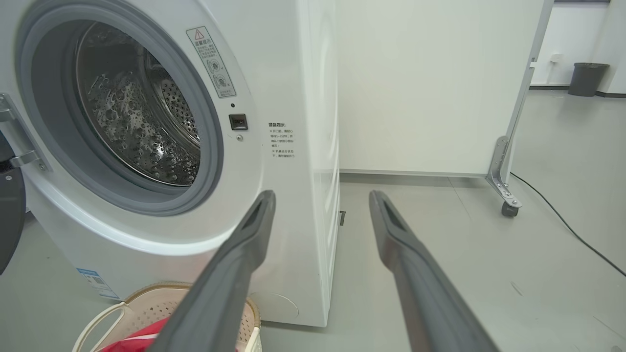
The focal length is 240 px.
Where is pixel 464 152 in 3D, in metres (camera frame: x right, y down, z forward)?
(0.553, -0.085, 0.856)

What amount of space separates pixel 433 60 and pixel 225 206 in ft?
2.404

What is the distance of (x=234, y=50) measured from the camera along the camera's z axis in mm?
243

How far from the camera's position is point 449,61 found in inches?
28.18

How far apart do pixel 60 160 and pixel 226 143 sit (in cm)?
30.7

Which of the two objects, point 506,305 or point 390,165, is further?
point 390,165

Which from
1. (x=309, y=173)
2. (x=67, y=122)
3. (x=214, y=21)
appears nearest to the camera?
(x=214, y=21)

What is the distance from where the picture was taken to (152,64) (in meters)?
0.610

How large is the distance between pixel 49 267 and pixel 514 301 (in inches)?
50.61

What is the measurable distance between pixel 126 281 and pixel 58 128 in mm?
334

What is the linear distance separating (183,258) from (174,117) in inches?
18.05

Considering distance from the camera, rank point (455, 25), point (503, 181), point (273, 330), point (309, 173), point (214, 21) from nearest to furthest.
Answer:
point (214, 21) < point (309, 173) < point (273, 330) < point (455, 25) < point (503, 181)

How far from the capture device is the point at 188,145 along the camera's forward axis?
0.714 meters

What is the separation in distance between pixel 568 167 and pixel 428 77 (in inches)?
34.02

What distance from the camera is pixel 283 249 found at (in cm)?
37.8

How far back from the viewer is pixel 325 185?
405 millimetres

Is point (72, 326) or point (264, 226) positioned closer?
point (264, 226)

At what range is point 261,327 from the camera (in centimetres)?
51.3

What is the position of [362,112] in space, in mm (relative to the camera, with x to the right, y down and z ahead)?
(182, -224, 844)

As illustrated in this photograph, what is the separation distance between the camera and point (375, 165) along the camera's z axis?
945 millimetres

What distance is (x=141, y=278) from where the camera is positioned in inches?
19.15

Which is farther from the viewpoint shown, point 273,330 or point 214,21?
point 273,330

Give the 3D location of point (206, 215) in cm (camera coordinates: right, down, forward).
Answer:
(-17.2, 6.6, 39.4)
